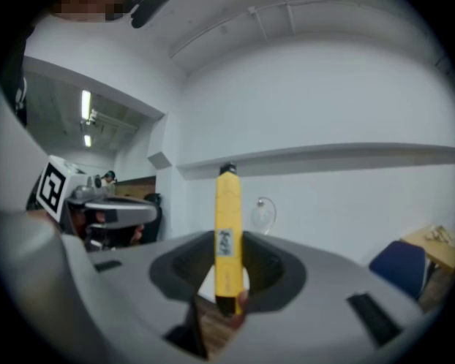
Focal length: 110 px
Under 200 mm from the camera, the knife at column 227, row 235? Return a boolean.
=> True
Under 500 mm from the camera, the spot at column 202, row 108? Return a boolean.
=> False
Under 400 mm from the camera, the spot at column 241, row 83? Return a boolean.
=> False
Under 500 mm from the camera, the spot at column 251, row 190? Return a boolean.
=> False
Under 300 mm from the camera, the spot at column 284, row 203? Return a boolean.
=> False
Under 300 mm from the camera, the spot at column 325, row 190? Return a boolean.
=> False
